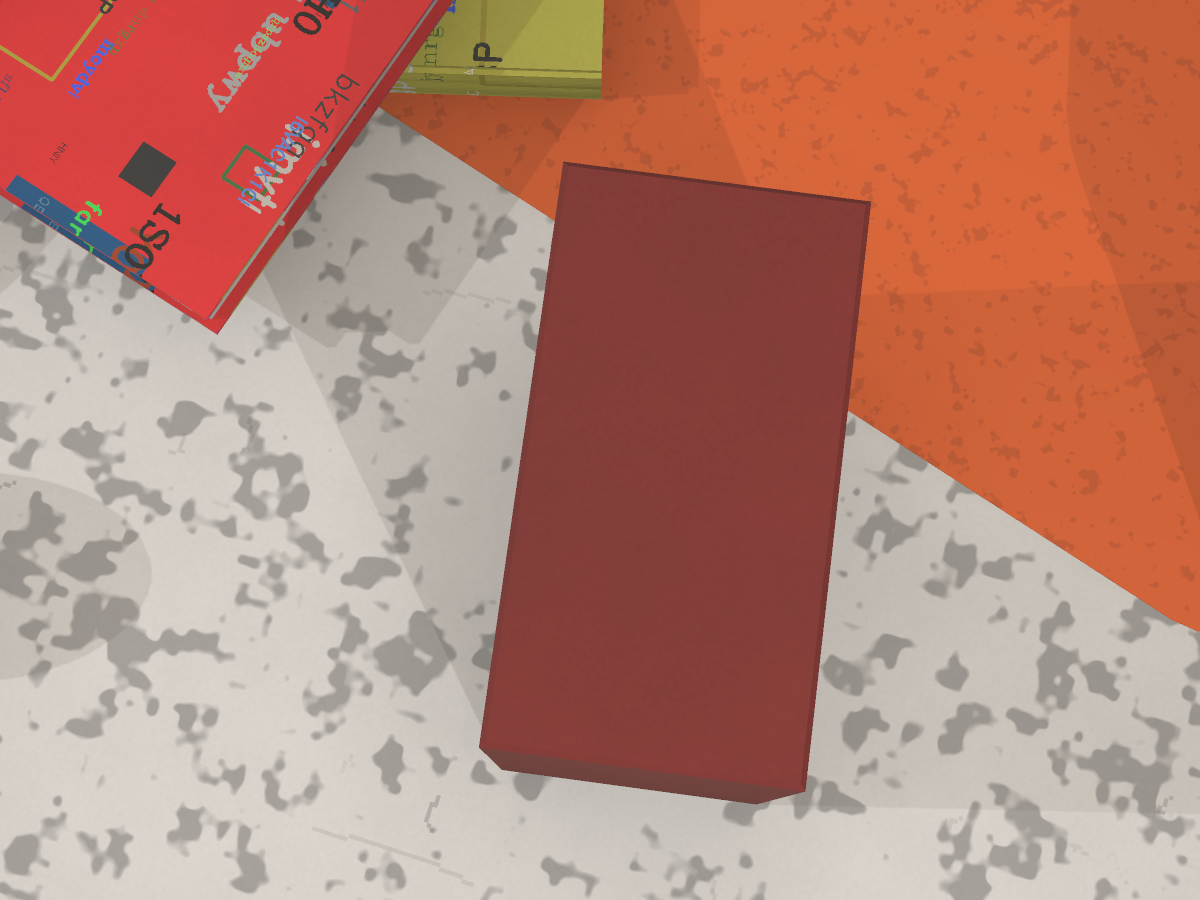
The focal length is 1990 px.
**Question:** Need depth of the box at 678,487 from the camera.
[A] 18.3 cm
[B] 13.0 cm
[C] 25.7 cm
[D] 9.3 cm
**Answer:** C

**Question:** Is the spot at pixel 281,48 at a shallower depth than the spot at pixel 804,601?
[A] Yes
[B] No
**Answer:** B

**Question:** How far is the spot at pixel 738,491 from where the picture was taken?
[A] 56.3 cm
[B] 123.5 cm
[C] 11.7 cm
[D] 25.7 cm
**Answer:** D

